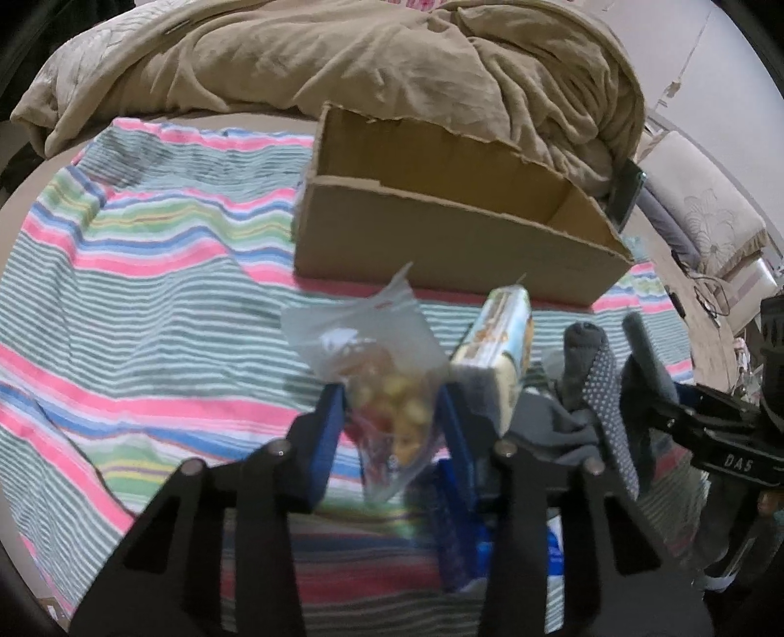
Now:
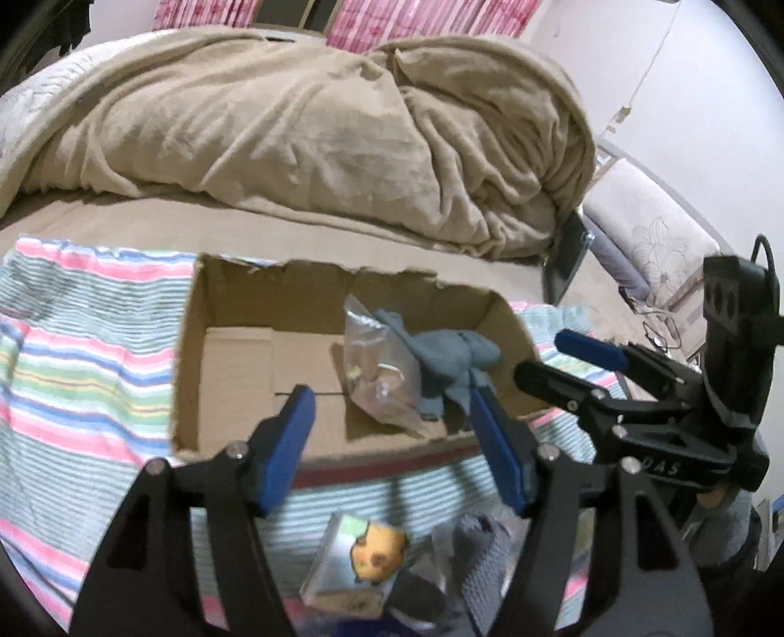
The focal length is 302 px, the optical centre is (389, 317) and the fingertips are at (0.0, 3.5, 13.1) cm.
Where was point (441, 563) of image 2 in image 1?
[552, 390]
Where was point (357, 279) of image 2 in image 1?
[458, 142]
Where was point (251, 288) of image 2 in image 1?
[366, 139]
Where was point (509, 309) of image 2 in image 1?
[581, 195]
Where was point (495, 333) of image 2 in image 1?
[570, 216]
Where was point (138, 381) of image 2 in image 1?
[241, 217]
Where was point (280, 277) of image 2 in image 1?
[394, 130]
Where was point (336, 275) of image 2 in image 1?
[441, 136]
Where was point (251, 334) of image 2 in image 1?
[360, 184]
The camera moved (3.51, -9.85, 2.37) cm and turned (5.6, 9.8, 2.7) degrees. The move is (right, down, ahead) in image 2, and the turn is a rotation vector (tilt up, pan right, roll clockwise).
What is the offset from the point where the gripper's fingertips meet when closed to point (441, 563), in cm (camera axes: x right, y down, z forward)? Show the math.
In image 1: (552, 390)
Lens distortion: too large to triangulate
Depth ≈ 13.9 cm
Right of the camera ≈ 3.2 cm
Down from the camera ≈ 15.4 cm
From the fingertips = (right, down, depth) - fingertips = (3.2, 15.4, 13.9) - (0.0, 3.5, 13.1) = (3.2, 11.9, 0.8) cm
Would closing now pinch that exact spot? no
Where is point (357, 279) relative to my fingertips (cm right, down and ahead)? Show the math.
In image 1: (458, 142)
Lens distortion: too large to triangulate
Depth ≈ 21.4 cm
Right of the camera = (x - centre x) · depth / focal length = (357 - 389) · 21.4 / 302 = -2.3 cm
Down from the camera = (y - centre y) · depth / focal length = (279 - 317) · 21.4 / 302 = -2.7 cm
From the fingertips = (right, down, depth) - fingertips = (-2.3, -2.7, 21.4) - (0.0, 3.5, 13.1) = (-2.3, -6.2, 8.3) cm
Would closing now pinch that exact spot? no
